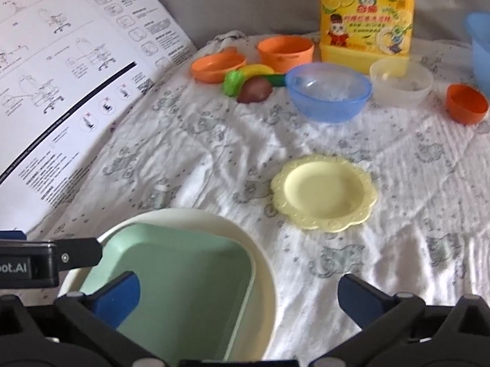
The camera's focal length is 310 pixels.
What's the grasp width for the yellow scalloped plate at (328, 194)? In centimetres, please. Just the number. -> 10.0
Work out how far the yellow scalloped plate at (328, 194) is from the camera's viewpoint. In centimetres, please. Just the number. -> 28.4
Please report the distance between the lens and the orange bowl at (471, 110). In centimetres, please. Just the number. -> 32.5
